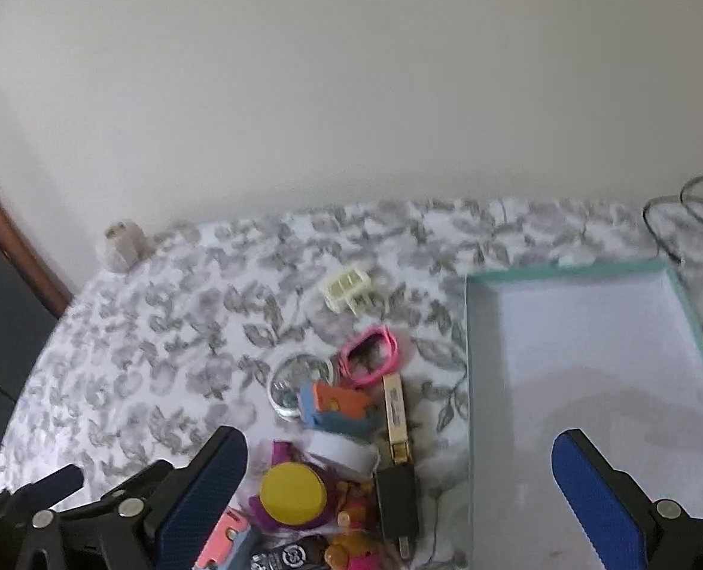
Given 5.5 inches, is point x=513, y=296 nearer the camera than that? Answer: no
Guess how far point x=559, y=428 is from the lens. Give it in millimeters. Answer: 239 millimeters
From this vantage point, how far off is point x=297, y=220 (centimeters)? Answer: 56.1 centimeters
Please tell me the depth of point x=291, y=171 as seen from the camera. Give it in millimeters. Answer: 574 millimeters
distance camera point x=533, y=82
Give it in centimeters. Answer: 36.7 centimeters
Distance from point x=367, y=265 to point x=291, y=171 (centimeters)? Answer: 24.1 centimeters
